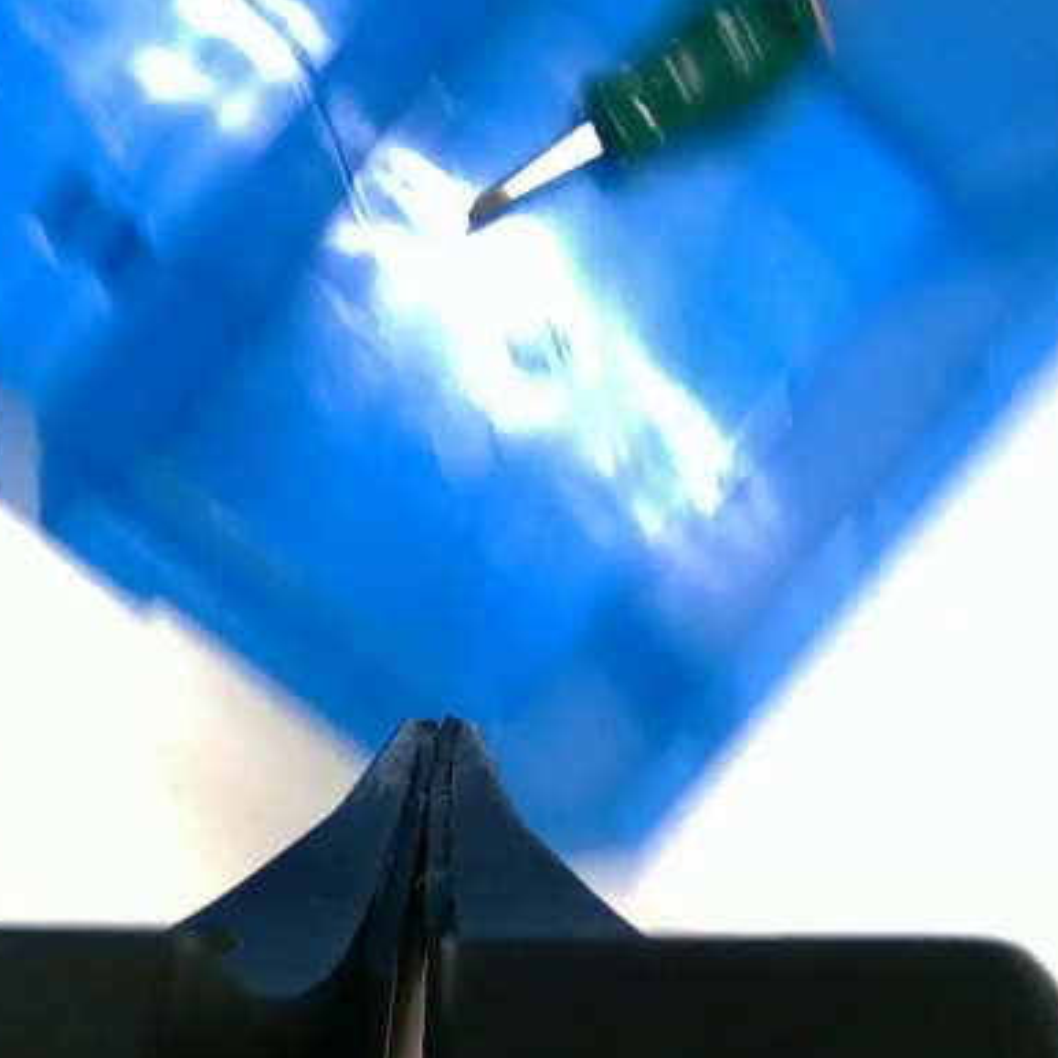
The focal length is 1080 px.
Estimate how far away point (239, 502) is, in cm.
30.3
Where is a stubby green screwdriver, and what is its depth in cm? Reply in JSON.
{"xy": [749, 39], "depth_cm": 27.6}
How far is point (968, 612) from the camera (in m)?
0.322
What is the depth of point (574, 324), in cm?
29.9
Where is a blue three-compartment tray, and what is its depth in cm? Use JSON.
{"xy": [549, 472], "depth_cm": 30.6}
